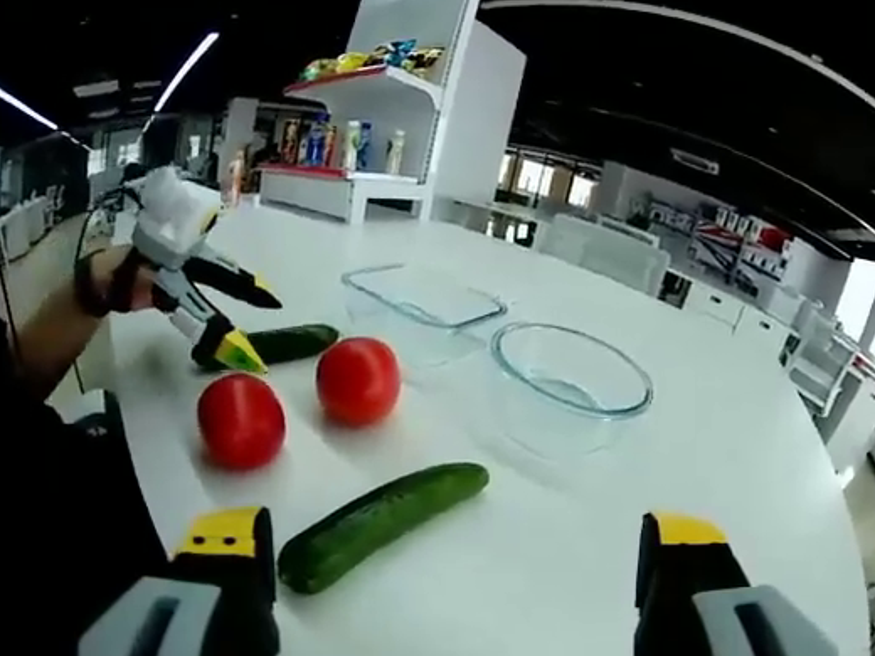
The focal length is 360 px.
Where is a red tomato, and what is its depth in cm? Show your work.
Location: (359, 382)
Endpoints: (358, 338), (358, 426)
Apparent span = 426 - 338 = 88 px
True span ~ 7.0 cm
Depth = focal length * true span / apparent span = 360 * 7.0 / 88 = 28.6 cm
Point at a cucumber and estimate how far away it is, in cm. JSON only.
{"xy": [322, 554], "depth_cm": 15.4}
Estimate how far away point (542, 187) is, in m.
6.385
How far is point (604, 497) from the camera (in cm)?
26.1
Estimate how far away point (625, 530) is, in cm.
23.0
